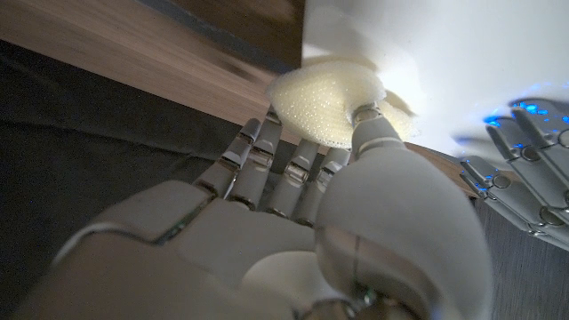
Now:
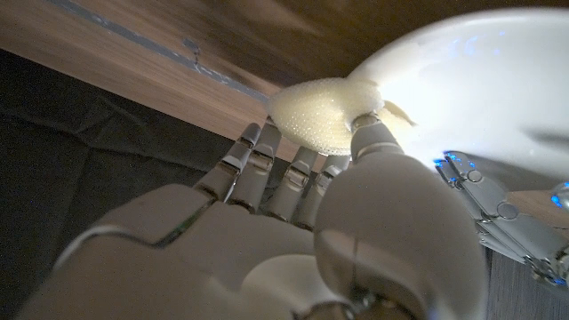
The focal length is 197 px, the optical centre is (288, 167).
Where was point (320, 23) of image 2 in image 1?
out of view
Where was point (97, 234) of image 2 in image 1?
on the gripper
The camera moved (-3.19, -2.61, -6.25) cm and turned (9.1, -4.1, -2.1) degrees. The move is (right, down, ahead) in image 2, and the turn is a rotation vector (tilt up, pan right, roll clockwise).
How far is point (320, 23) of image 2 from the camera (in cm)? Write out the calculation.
Match in image 1: out of view, so can't triangulate
Estimated depth ~ 8.0 cm
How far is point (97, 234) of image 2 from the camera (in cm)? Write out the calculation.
Match in image 1: it moves with the camera, so can't triangulate
Estimated depth ~ 5.5 cm
